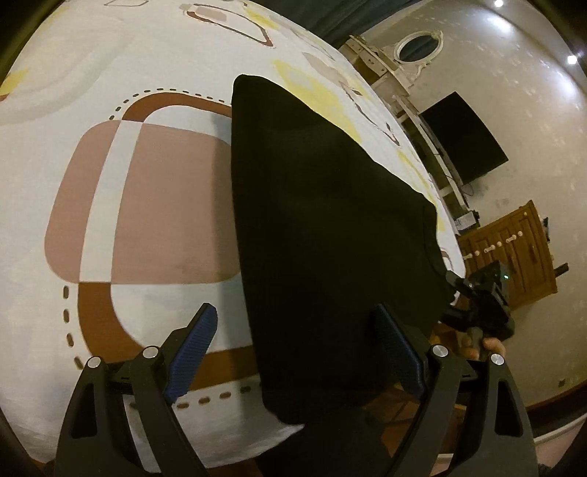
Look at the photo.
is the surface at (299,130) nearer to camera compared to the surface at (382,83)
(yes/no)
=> yes
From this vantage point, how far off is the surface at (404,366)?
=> around 3.0 inches
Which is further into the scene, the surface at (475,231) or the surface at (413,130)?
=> the surface at (413,130)
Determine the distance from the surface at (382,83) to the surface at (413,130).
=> around 25.8 inches
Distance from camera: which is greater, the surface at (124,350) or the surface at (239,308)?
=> the surface at (239,308)
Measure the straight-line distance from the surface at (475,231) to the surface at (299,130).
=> around 64.0 inches
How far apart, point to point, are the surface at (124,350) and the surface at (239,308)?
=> around 2.8 inches
